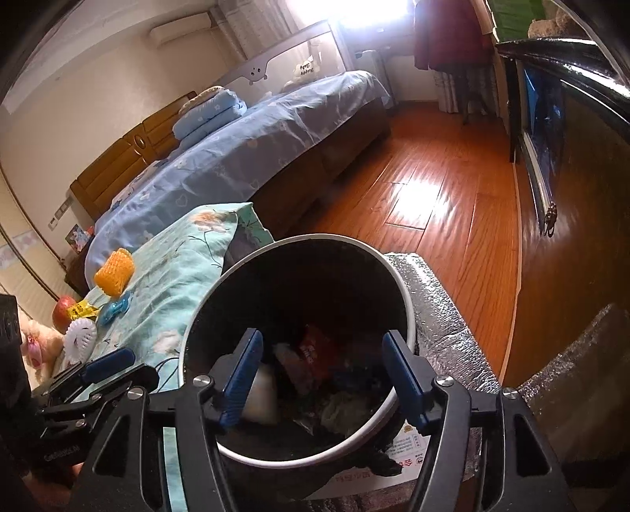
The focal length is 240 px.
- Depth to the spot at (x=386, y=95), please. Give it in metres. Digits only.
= 1.244
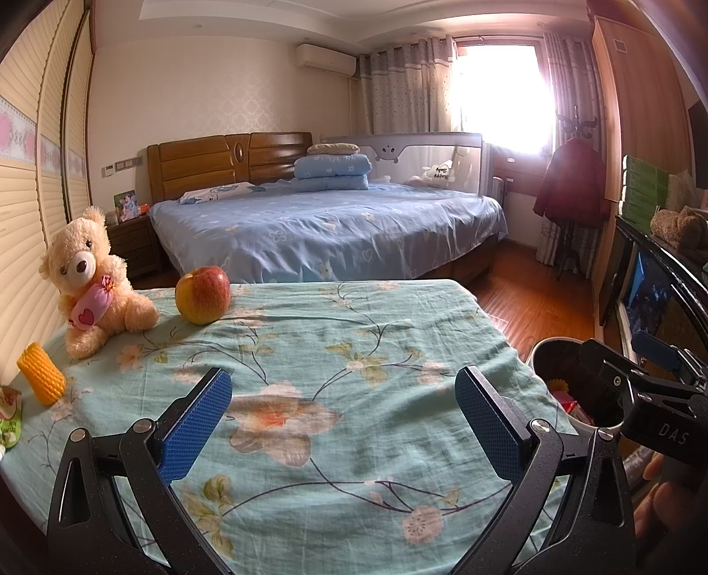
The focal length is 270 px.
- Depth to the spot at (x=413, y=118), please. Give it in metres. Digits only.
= 2.466
